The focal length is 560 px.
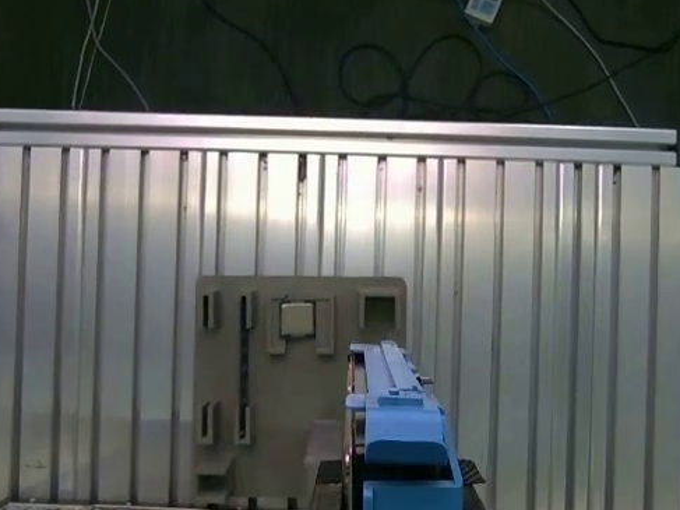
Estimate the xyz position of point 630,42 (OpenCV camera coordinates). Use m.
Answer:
(0.745, -0.545, 1.401)

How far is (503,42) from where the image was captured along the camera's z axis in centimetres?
140.6

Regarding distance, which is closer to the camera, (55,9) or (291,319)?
(291,319)

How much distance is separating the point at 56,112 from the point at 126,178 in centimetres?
9.7

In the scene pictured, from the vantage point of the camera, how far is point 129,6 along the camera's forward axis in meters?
1.451

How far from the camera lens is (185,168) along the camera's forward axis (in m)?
0.569

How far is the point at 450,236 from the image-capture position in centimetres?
55.7

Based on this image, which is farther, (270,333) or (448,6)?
(448,6)

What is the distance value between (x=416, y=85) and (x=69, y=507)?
119.5cm

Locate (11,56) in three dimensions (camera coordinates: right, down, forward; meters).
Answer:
(-0.849, -0.513, 1.461)

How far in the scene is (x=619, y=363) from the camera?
545 millimetres

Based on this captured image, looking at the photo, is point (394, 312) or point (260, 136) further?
point (260, 136)

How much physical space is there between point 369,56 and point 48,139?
100.2cm

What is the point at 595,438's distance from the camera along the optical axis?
542mm

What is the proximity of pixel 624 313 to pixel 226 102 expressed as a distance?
3.737ft

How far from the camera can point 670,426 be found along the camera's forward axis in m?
0.540

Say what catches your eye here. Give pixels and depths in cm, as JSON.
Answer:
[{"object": "disk", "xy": [394, 474], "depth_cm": 12.3}]

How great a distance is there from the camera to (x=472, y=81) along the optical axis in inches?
55.26
